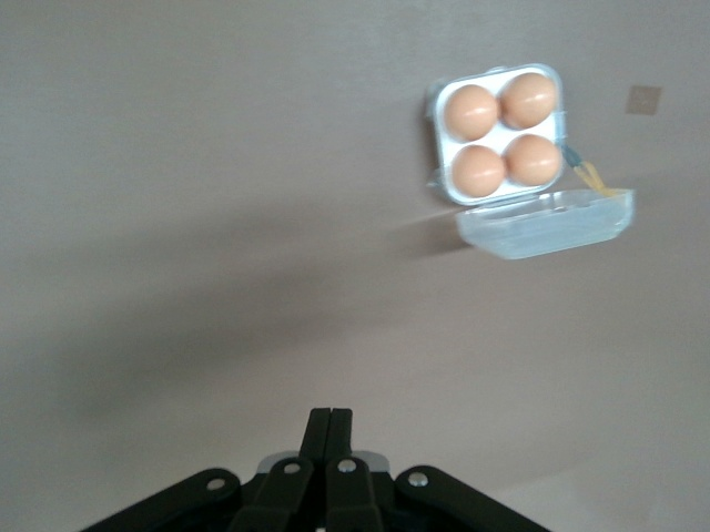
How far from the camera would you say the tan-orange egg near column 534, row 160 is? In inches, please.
13.1 inches
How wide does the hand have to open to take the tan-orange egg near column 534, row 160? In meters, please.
0.042 meters
